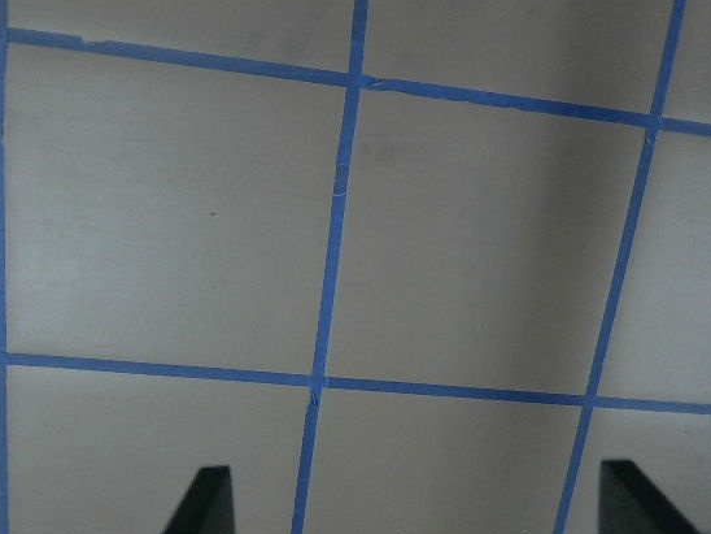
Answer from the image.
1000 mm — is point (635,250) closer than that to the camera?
Yep
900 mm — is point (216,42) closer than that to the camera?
Yep
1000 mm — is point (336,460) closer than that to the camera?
Yep
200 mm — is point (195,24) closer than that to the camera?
Nope
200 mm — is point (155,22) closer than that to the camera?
Nope
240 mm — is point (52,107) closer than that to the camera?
Nope
